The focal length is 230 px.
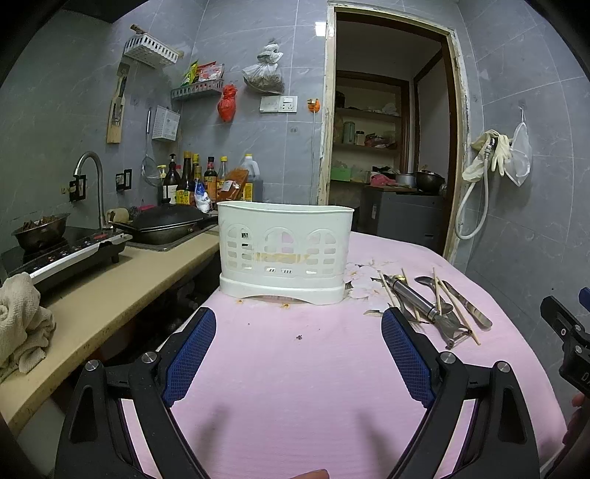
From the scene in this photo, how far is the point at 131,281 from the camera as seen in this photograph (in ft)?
0.992

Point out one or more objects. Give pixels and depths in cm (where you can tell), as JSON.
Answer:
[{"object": "beige counter", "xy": [110, 294], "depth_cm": 25.3}, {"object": "induction cooker", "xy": [70, 254]}, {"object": "sink tap", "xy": [100, 190]}, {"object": "metal peeler", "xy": [424, 302], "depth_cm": 28.5}, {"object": "wok", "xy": [166, 224], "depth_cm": 55.7}, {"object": "white slotted utensil holder", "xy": [284, 252], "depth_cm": 28.6}]

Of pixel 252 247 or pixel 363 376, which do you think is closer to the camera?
pixel 363 376

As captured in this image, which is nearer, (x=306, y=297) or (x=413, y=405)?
(x=413, y=405)

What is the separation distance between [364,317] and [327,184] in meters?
0.837

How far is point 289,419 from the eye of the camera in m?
0.133

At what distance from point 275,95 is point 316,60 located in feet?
0.899

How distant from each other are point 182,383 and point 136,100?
3.468ft

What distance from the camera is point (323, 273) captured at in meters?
0.298

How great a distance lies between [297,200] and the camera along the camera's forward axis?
1.020 m

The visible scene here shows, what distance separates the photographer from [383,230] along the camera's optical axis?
53.41 inches

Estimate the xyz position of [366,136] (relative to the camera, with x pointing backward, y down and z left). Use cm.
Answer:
(-203.2, -115.1, -72.2)

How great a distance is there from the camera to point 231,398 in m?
0.148

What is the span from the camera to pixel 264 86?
0.807 m

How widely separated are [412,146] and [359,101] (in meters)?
0.723

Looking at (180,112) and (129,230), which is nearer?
(129,230)

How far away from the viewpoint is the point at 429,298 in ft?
1.049

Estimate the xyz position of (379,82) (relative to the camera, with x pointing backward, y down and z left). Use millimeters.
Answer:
(-1748, -1709, -864)
